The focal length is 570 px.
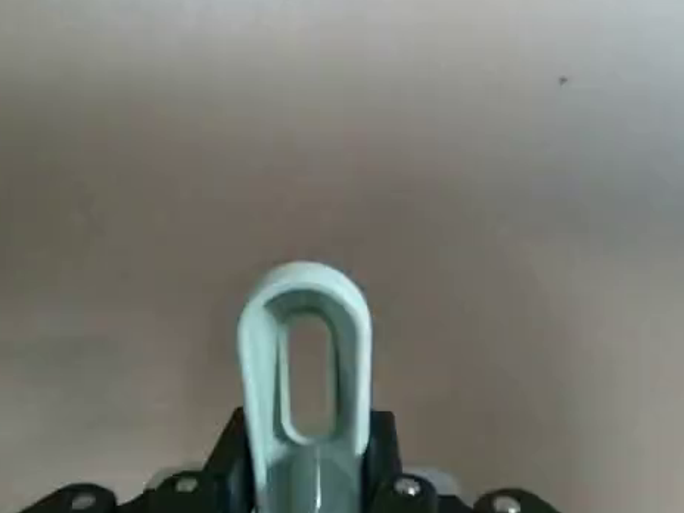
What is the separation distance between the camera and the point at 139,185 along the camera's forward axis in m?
0.249

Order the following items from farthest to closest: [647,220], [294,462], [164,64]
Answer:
[647,220]
[164,64]
[294,462]

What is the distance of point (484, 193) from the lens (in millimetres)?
258

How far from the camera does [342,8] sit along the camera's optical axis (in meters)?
0.242

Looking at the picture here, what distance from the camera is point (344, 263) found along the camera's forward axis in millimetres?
259

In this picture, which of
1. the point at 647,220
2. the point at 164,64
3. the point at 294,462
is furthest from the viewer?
the point at 647,220

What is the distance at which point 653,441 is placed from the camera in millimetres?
282

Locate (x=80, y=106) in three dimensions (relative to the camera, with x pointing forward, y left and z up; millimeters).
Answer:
(242, 111, 64)

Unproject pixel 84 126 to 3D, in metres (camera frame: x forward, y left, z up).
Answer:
(0.244, 0.110, 0.056)

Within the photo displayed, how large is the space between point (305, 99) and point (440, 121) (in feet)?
0.196

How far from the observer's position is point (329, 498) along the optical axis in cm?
14.3

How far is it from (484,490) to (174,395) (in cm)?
15.7

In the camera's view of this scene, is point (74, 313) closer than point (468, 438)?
Yes

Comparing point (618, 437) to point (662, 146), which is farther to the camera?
point (618, 437)

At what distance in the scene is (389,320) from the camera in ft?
0.868

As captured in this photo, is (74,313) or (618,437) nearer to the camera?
(74,313)

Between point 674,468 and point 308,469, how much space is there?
0.761 feet

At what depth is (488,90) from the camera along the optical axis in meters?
0.251

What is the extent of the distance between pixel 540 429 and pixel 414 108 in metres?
0.165

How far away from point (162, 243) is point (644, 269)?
223 millimetres

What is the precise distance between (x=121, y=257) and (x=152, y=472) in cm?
10.3

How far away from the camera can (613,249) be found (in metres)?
0.265

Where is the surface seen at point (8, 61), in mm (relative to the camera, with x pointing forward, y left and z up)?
(238, 140, 82)
